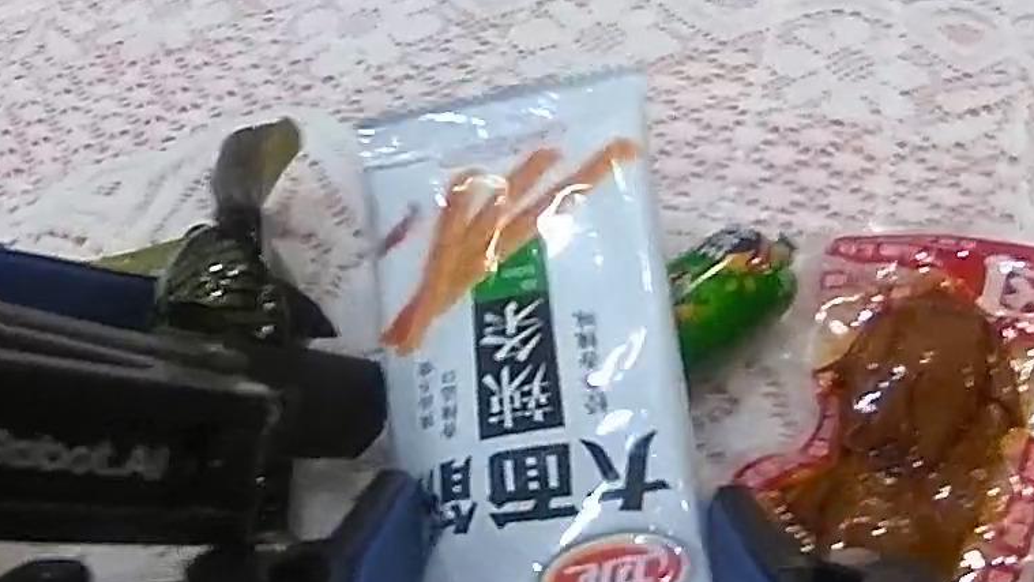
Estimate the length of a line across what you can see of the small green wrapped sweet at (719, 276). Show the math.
Actual size ~ 2.1 cm
Endpoints: (700, 243), (753, 333)
Apparent size = sqrt((753 - 700)**2 + (333 - 243)**2) = 104 px
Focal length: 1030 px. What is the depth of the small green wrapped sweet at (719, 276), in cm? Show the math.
Depth = focal length * actual size / apparent size = 1030 * 2.1 / 104 = 20.8 cm
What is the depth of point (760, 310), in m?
0.20
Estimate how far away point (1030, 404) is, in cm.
19.4
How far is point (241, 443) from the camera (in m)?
0.12
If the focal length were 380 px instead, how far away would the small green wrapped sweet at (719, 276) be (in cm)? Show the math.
Depth = focal length * actual size / apparent size = 380 * 2.1 / 104 = 7.7 cm
